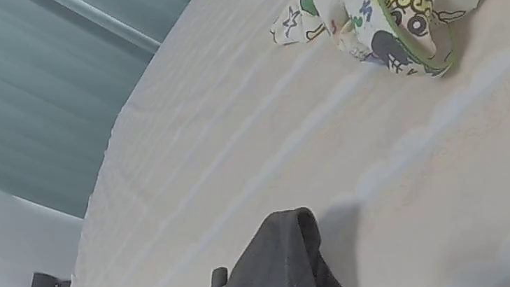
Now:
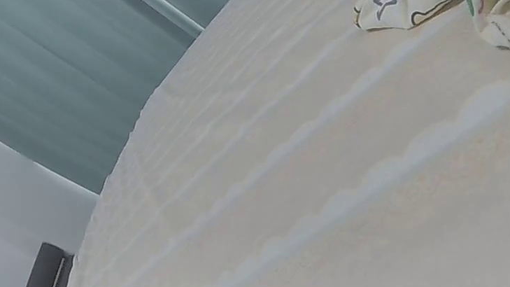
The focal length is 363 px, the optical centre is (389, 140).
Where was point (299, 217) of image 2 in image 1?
[246, 181]
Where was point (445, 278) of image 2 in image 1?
[319, 194]
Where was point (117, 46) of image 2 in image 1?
[81, 72]
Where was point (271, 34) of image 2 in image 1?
[220, 50]
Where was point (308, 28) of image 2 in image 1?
[246, 44]
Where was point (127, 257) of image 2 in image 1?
[125, 253]
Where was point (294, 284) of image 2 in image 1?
[245, 223]
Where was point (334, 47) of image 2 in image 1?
[263, 60]
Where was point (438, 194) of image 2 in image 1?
[317, 148]
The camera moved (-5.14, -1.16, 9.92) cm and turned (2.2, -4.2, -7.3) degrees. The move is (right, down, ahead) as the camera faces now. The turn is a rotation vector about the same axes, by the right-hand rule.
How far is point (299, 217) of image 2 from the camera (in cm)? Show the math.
In image 1: (246, 181)
Lens distortion: too large to triangulate
Depth ≈ 19.8 cm
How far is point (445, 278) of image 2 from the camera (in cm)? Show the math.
In image 1: (319, 194)
Lens distortion: too large to triangulate
Depth ≈ 12.3 cm
